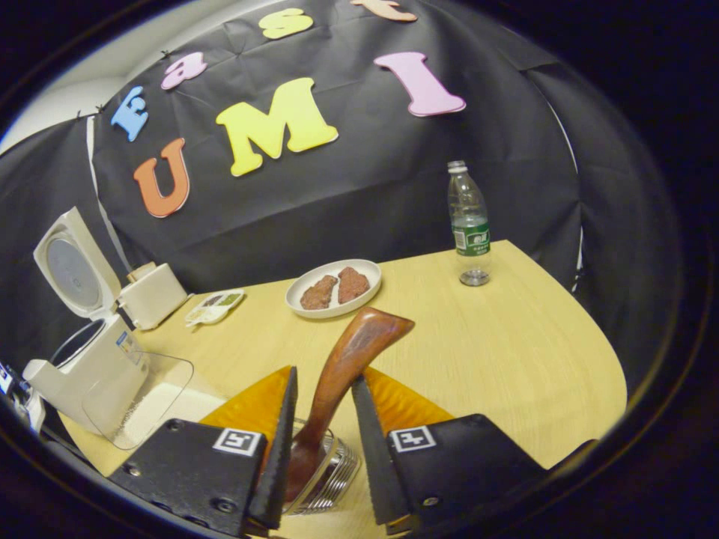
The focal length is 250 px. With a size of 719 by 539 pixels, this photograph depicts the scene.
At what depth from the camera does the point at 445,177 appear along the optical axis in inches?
22.89

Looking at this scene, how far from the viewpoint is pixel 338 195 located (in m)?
0.634

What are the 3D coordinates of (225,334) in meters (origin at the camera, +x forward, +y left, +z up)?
(0.439, 0.284, -0.161)

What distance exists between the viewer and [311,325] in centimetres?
41.6

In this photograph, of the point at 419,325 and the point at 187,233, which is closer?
the point at 419,325

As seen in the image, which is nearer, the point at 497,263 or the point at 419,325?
the point at 419,325

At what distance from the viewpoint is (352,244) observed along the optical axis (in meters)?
0.692

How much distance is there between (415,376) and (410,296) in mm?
196

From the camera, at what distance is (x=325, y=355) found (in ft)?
1.076

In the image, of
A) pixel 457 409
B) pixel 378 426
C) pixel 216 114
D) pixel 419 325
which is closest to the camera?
pixel 378 426

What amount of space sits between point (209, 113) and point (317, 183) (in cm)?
52.2

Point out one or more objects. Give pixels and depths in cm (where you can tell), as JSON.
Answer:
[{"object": "holder", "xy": [329, 479]}, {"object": "spoon", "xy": [341, 377], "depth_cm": 11.3}]

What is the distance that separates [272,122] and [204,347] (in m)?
0.719

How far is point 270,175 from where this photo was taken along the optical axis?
624mm

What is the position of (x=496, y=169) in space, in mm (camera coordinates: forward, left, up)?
(553, -414, 324)

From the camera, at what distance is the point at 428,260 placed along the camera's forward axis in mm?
559

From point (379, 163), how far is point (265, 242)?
1.443 ft

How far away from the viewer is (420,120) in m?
0.512
